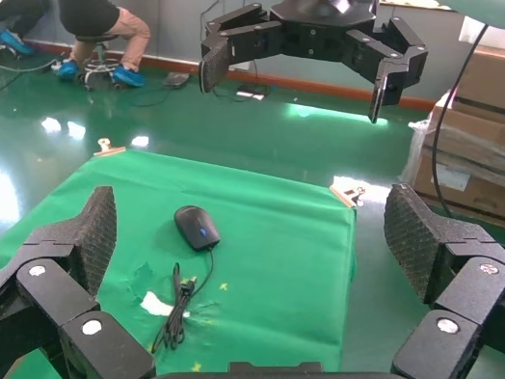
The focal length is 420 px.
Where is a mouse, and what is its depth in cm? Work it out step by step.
Pixel: (196, 227)
Edges: (183, 235), (212, 220)
Size in the image = √((212 − 183)² + (235 − 220)²) = 33 px
Actual size ≈ 5.9 cm
Distance from the camera = focal length × actual size ÷ size in the image = 420 × 5.9 ÷ 33 = 75.1 cm
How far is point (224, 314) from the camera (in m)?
0.616
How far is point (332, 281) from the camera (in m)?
0.679
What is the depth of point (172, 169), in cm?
92.3
